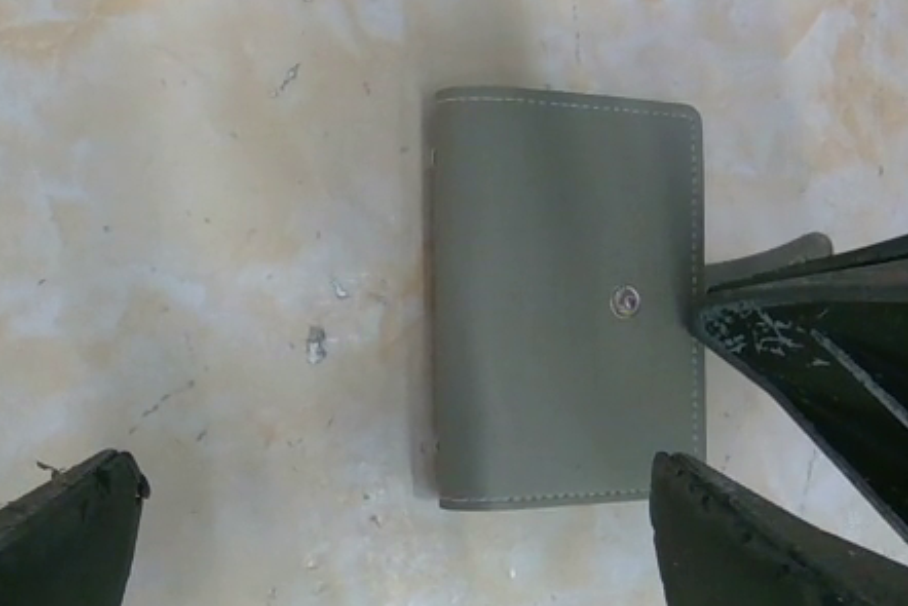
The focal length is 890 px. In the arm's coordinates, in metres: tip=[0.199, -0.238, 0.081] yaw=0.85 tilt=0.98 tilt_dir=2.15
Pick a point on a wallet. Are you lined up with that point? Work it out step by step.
Wallet: at (568, 173)
Going straight down, the gripper lands at: (281, 455)
Error right in the image ~ 0.066 m
Error up in the image ~ 0.072 m
Image right, in the arm's axes = (cos(yaw), sin(yaw)) = (cos(0.85), sin(0.85)) = (0.660, 0.751)
Image up, in the arm's axes = (-sin(yaw), cos(yaw)) = (-0.751, 0.660)
Move = error right * image right + error up * image up = 0.066 * (0.660, 0.751) + 0.072 * (-0.751, 0.660) = (-0.011, 0.097) m
Target = tip + move = (0.199, -0.238) + (-0.011, 0.097) = (0.188, -0.141) m
Length of the move = sqrt((-0.011)**2 + 0.097**2) = 0.098 m
Lined up (within 0.02 m)? 0.098 >= 0.02, so no
